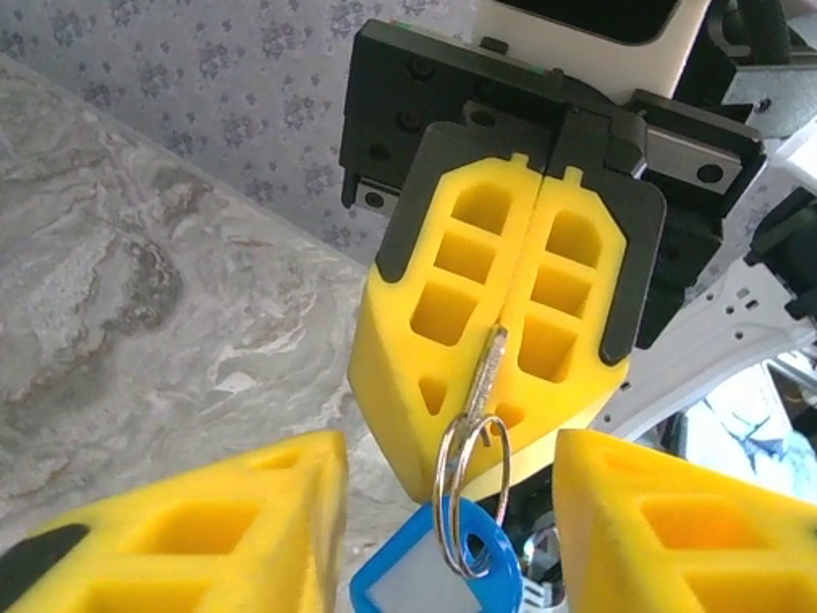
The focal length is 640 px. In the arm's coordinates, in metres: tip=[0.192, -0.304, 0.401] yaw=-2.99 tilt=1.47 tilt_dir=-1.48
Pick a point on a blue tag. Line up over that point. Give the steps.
Blue tag: at (434, 573)
Where the gripper would land: (420, 499)
Gap right in the picture ≈ 0.010 m
Gap up in the picture ≈ -0.002 m
Picture right, in the arm's axes = (cos(yaw), sin(yaw)) = (cos(-2.99), sin(-2.99)) = (-0.989, -0.151)
Picture up, in the arm's axes = (-sin(yaw), cos(yaw)) = (0.151, -0.989)
Move = gap right * picture right + gap up * picture up = 0.010 * (-0.989, -0.151) + (-0.002) * (0.151, -0.989) = (-0.010, 0.000) m
Target = tip + move = (0.192, -0.304) + (-0.010, 0.000) = (0.182, -0.304) m
Distance to move = sqrt((-0.010)^2 + 0.000^2) = 0.010 m
Lined up before the move (within 0.02 m)? 0.010 < 0.02, so yes
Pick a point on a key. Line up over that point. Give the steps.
Key: at (487, 367)
Where the gripper would land: (420, 499)
Gap right in the picture ≈ 0.005 m
Gap up in the picture ≈ 0.017 m
Picture right, in the arm's axes = (cos(yaw), sin(yaw)) = (cos(-2.99), sin(-2.99)) = (-0.989, -0.151)
Picture up, in the arm's axes = (-sin(yaw), cos(yaw)) = (0.151, -0.989)
Move = gap right * picture right + gap up * picture up = 0.005 * (-0.989, -0.151) + 0.017 * (0.151, -0.989) = (-0.002, -0.018) m
Target = tip + move = (0.192, -0.304) + (-0.002, -0.018) = (0.190, -0.322) m
Distance to move = sqrt((-0.002)^2 + (-0.018)^2) = 0.018 m
Lined up before the move (within 0.02 m)? 0.018 < 0.02, so yes
